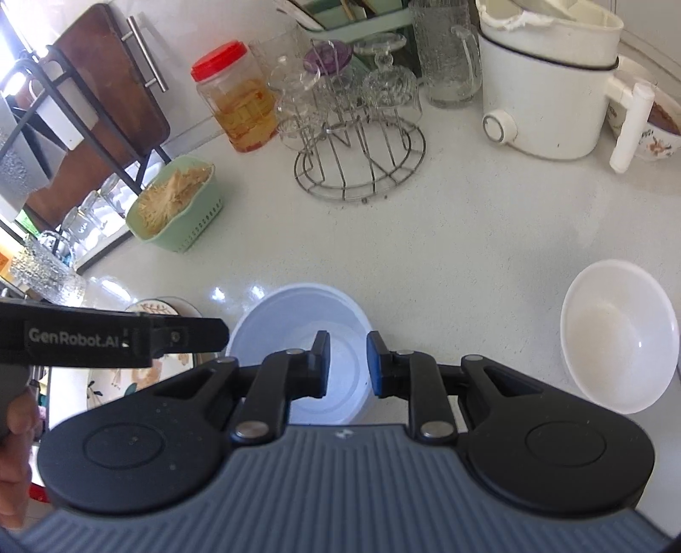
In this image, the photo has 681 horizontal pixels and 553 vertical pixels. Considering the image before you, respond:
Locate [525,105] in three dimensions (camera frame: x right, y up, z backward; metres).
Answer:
(0.188, 0.163, -0.262)

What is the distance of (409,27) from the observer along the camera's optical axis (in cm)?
35.4

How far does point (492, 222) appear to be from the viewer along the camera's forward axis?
11.17 inches

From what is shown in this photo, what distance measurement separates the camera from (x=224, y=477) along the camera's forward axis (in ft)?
0.132

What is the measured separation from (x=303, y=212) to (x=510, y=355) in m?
0.263

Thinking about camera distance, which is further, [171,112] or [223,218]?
[171,112]

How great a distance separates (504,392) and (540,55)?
29.3 cm

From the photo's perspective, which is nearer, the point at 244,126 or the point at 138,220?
the point at 138,220

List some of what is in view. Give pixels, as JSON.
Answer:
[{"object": "smaller plain white round bowl", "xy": [617, 340]}]

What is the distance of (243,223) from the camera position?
37.8cm

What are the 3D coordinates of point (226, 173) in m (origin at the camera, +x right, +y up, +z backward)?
(-0.187, 0.137, -0.454)

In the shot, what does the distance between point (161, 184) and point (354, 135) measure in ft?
0.964

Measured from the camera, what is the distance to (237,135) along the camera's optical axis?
44.9cm

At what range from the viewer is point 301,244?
1.093ft

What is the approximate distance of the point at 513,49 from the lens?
220 mm

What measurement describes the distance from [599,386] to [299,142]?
46.9cm

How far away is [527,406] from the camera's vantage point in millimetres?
57

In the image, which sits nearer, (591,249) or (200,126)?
(591,249)
